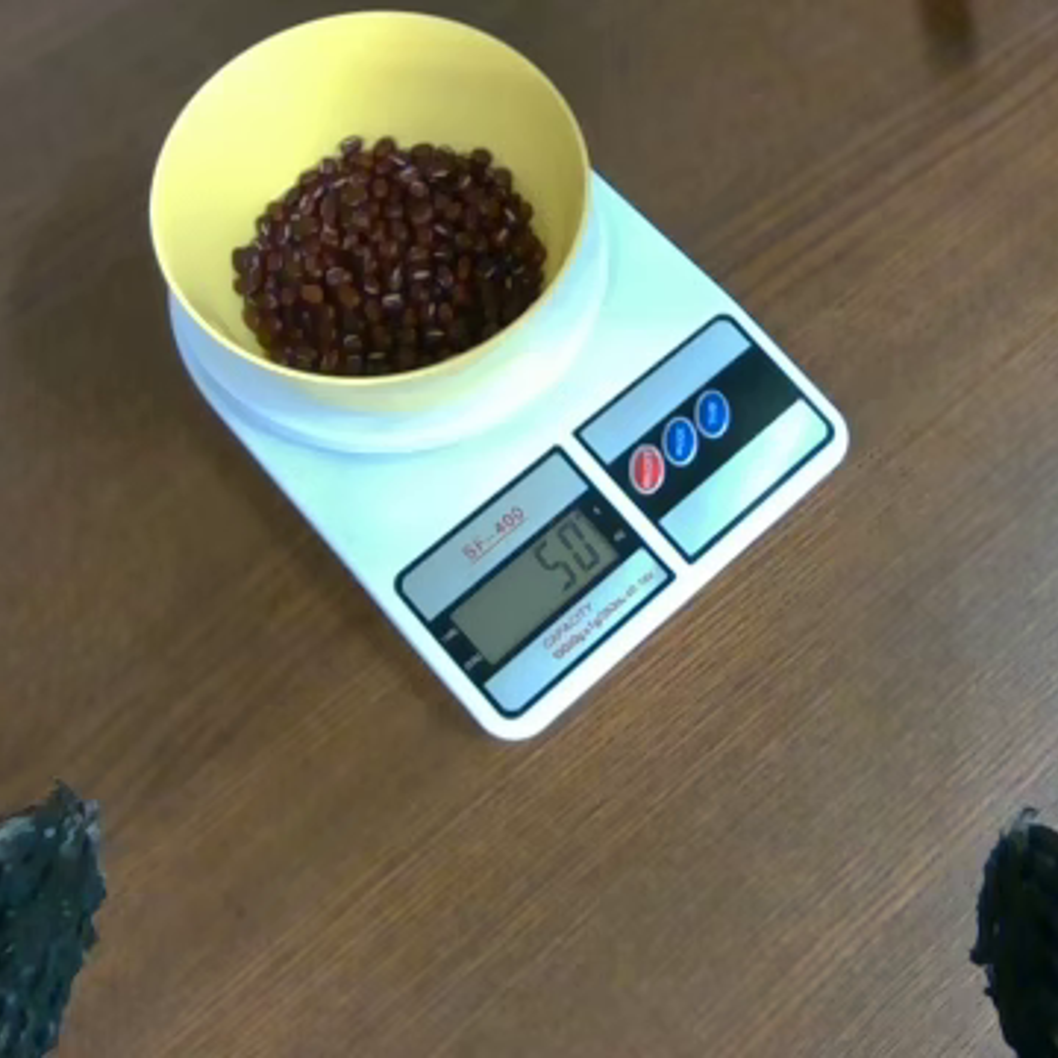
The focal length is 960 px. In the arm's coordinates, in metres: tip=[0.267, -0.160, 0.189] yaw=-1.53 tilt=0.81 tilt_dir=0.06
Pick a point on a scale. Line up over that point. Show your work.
Scale: at (530, 539)
Going straight down, the gripper lands at: (564, 876)
Gap right in the image: about -0.010 m
Gap up in the image: about 0.097 m
Image right, in the arm's axes = (cos(yaw), sin(yaw)) = (cos(-1.53), sin(-1.53)) = (0.041, -0.999)
Image up, in the arm's axes = (-sin(yaw), cos(yaw)) = (0.999, 0.041)
Move = gap right * image right + gap up * image up = -0.010 * (0.041, -0.999) + 0.097 * (0.999, 0.041) = (0.096, 0.014) m
New position = tip + move = (0.267, -0.160) + (0.096, 0.014) = (0.363, -0.146) m
Distance to move = sqrt(0.096^2 + 0.014^2) = 0.097 m
Lined up to begin with (within 0.02 m)? 0.097 >= 0.02, so no
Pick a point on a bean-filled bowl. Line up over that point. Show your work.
Bean-filled bowl: at (371, 171)
Going straight down, the gripper lands at: (564, 876)
Gap right in the image: about -0.061 m
Gap up in the image: about 0.209 m
Image right, in the arm's axes = (cos(yaw), sin(yaw)) = (cos(-1.53), sin(-1.53)) = (0.041, -0.999)
Image up, in the arm's axes = (-sin(yaw), cos(yaw)) = (0.999, 0.041)
Move = gap right * image right + gap up * image up = -0.061 * (0.041, -0.999) + 0.209 * (0.999, 0.041) = (0.206, 0.070) m
New position = tip + move = (0.267, -0.160) + (0.206, 0.070) = (0.473, -0.090) m
Distance to move = sqrt(0.206^2 + 0.070^2) = 0.218 m
Lined up to begin with (within 0.02 m)? 0.218 >= 0.02, so no
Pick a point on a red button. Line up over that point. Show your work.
Red button: at (648, 459)
Going straight down, the gripper lands at: (564, 876)
Gap right in the image: about 0.027 m
Gap up in the image: about 0.124 m
Image right, in the arm's axes = (cos(yaw), sin(yaw)) = (cos(-1.53), sin(-1.53)) = (0.041, -0.999)
Image up, in the arm's axes = (-sin(yaw), cos(yaw)) = (0.999, 0.041)
Move = gap right * image right + gap up * image up = 0.027 * (0.041, -0.999) + 0.124 * (0.999, 0.041) = (0.125, -0.022) m
New position = tip + move = (0.267, -0.160) + (0.125, -0.022) = (0.392, -0.182) m
Distance to move = sqrt(0.125^2 + (-0.022)^2) = 0.127 m
Lined up to begin with (within 0.02 m)? 0.127 >= 0.02, so no
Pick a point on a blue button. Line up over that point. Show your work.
Blue button: at (712, 407)
Going straight down, the gripper lands at: (564, 876)
Gap right in the image: about 0.048 m
Gap up in the image: about 0.142 m
Image right, in the arm's axes = (cos(yaw), sin(yaw)) = (cos(-1.53), sin(-1.53)) = (0.041, -0.999)
Image up, in the arm's axes = (-sin(yaw), cos(yaw)) = (0.999, 0.041)
Move = gap right * image right + gap up * image up = 0.048 * (0.041, -0.999) + 0.142 * (0.999, 0.041) = (0.144, -0.042) m
New position = tip + move = (0.267, -0.160) + (0.144, -0.042) = (0.411, -0.202) m
Distance to move = sqrt(0.144^2 + (-0.042)^2) = 0.150 m
Lined up to begin with (within 0.02 m)? 0.150 >= 0.02, so no
